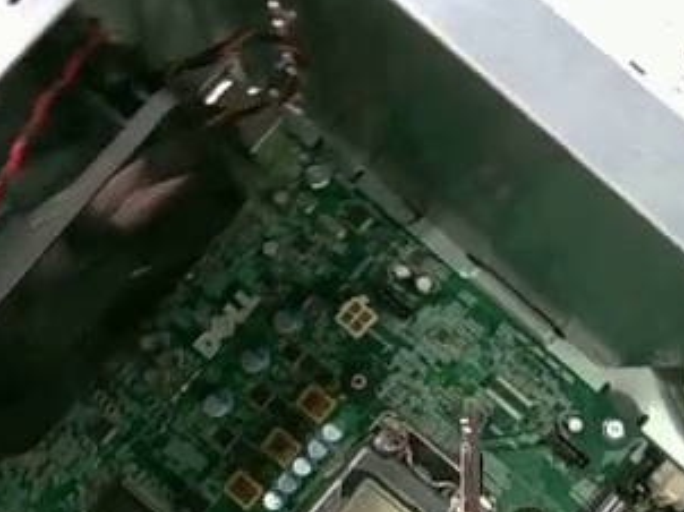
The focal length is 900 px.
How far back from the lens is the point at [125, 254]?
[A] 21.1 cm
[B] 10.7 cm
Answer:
A
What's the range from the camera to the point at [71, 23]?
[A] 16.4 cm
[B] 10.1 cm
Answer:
A
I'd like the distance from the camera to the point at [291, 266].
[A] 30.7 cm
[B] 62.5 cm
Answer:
A
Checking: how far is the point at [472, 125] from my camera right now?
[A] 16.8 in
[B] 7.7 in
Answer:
B
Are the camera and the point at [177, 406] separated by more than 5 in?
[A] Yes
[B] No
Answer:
A
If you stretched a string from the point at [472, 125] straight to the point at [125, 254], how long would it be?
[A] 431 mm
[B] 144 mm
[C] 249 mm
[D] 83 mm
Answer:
D
